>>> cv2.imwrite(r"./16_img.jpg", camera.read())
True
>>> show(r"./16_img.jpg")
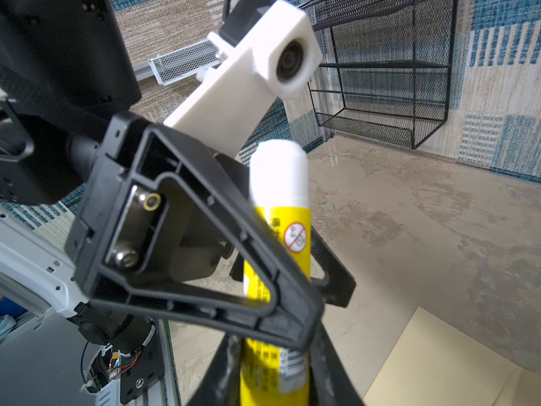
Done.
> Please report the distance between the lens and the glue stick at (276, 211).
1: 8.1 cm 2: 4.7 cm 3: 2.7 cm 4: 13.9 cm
1: 8.1 cm
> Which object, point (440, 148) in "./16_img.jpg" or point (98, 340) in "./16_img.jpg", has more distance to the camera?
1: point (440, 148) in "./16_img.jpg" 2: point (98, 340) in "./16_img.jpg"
1: point (440, 148) in "./16_img.jpg"
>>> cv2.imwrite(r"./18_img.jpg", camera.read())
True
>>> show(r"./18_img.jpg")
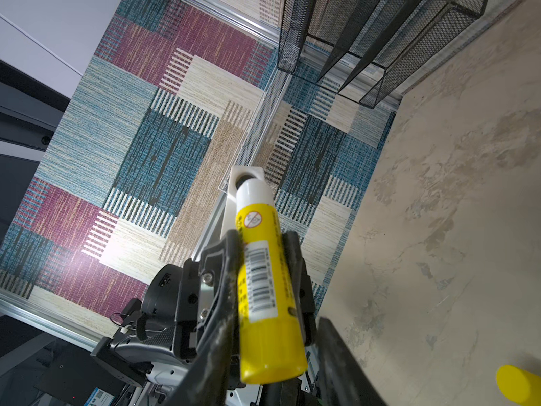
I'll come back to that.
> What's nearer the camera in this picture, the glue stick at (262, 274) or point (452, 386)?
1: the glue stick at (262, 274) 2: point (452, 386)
1: the glue stick at (262, 274)
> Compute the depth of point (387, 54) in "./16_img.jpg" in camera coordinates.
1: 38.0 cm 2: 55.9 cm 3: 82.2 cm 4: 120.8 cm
2: 55.9 cm
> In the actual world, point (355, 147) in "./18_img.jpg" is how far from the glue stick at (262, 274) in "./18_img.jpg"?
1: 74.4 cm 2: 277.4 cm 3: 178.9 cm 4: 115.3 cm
1: 74.4 cm
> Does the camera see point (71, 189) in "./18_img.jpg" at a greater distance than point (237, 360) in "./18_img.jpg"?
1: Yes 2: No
1: Yes
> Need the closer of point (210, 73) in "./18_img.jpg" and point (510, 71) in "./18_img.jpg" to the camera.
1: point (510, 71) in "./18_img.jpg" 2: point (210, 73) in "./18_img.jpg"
1: point (510, 71) in "./18_img.jpg"
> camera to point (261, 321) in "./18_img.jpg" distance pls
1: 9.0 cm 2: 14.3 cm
1: 9.0 cm
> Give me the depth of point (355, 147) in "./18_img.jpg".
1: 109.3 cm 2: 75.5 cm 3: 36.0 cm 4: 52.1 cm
2: 75.5 cm
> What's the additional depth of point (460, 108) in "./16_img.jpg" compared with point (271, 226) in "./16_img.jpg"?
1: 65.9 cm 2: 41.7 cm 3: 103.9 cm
2: 41.7 cm
